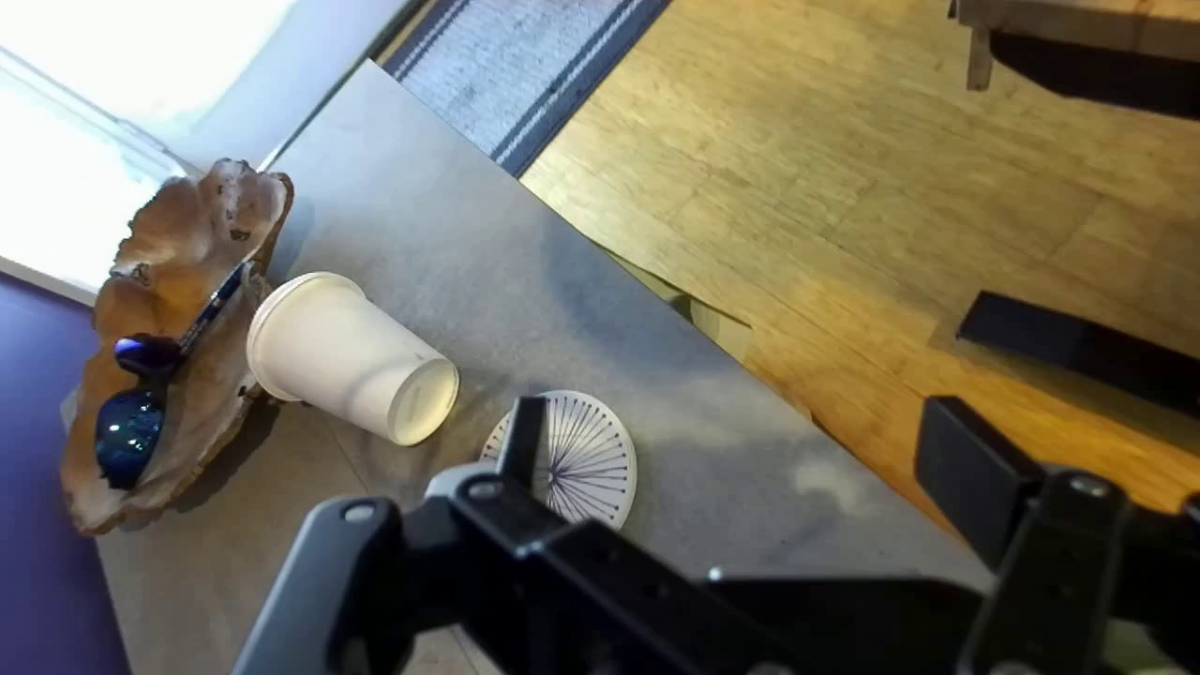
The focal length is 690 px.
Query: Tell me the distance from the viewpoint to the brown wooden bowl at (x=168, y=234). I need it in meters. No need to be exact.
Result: 0.61 meters
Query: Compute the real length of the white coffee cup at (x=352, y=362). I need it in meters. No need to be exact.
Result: 0.13 meters
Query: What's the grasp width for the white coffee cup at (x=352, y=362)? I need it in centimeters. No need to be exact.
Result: 7 centimeters
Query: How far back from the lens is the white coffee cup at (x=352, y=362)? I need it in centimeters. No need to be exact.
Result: 41 centimeters
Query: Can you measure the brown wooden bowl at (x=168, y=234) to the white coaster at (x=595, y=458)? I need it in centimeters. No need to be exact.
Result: 47 centimeters
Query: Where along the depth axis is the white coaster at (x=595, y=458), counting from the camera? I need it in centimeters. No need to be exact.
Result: 38 centimeters
